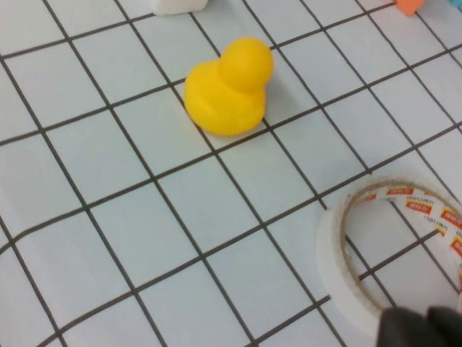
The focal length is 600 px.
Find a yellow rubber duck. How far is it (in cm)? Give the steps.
Pixel: (223, 86)
Edges: (217, 134), (236, 40)
Apparent span = sqrt((236 - 217)^2 + (134 - 40)^2) = 96 px
Physical span: about 5.1 cm
Distance = focal length * physical span / apparent span = 600 * 5.1 / 96 = 31.9 cm
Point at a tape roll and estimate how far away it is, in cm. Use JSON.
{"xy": [415, 197], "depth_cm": 33.8}
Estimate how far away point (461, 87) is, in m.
0.40
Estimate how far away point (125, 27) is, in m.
0.36
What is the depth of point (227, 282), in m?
0.30
